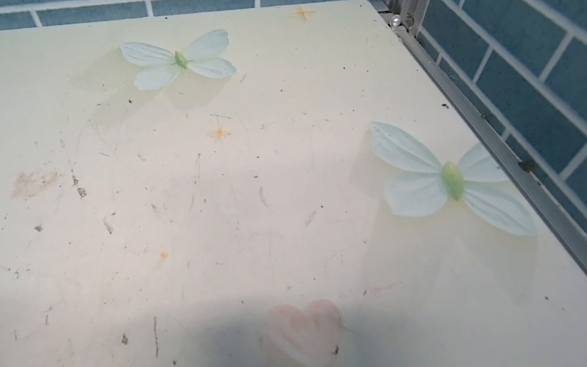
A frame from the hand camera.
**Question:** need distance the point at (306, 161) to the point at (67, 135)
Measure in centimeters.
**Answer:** 17.7 centimeters.

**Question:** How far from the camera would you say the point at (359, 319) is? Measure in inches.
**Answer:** 6.7 inches.

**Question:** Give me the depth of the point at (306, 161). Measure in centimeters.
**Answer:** 23.9 centimeters.

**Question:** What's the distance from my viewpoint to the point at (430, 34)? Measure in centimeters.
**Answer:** 42.9 centimeters.

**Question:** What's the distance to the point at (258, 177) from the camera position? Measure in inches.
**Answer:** 8.9 inches.

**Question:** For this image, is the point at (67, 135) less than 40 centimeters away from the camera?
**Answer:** Yes.

